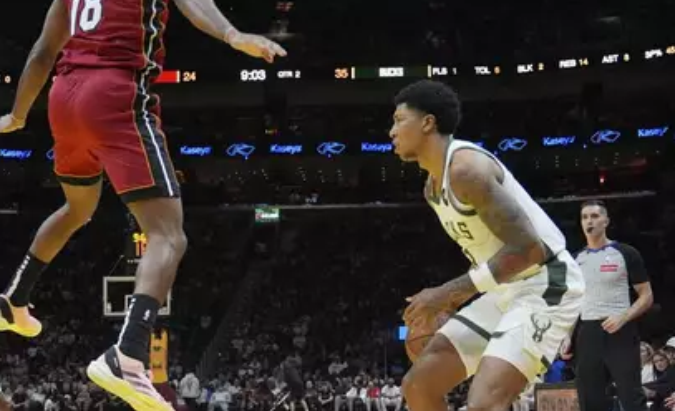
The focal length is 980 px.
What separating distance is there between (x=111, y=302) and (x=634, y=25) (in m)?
21.2

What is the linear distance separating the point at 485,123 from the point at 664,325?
1072cm

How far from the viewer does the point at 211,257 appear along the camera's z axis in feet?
110

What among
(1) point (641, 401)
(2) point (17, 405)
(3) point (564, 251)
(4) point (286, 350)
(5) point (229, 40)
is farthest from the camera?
(4) point (286, 350)

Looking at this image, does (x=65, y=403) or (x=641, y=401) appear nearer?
(x=641, y=401)

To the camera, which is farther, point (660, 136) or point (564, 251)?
point (660, 136)

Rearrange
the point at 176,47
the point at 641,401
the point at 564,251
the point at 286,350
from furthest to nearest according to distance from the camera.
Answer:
1. the point at 176,47
2. the point at 286,350
3. the point at 641,401
4. the point at 564,251

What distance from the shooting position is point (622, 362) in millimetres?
6832

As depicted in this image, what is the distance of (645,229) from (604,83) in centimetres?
558

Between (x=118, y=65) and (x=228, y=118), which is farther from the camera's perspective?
(x=228, y=118)

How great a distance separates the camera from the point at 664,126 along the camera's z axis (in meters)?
32.2

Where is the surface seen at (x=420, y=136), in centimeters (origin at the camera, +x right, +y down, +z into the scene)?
(35, -29, 418)

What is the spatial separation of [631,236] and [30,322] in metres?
29.1

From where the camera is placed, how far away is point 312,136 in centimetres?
3531

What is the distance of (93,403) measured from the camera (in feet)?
72.9

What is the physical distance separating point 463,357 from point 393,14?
108 ft

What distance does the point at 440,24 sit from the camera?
3559 centimetres

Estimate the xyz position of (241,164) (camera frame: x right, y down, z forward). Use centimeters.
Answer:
(-356, -150, 3647)

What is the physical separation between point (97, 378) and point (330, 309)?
1079 inches

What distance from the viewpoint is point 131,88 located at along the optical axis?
3617 millimetres

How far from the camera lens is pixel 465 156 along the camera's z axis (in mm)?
4002

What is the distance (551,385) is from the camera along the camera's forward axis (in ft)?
46.0

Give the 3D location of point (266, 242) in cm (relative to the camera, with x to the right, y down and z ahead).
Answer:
(-254, 133, 3510)
